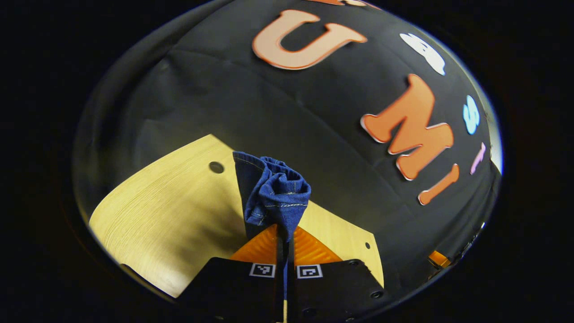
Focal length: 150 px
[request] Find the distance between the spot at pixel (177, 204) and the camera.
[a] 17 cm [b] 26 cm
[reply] b
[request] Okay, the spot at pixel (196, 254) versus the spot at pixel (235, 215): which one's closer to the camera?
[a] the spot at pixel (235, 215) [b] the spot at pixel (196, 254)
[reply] b
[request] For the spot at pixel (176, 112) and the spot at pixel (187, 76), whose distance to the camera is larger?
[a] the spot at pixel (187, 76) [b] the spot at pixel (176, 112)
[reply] b
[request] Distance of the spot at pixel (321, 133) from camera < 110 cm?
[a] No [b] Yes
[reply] b
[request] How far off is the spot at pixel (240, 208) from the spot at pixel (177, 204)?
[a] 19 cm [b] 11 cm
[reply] a
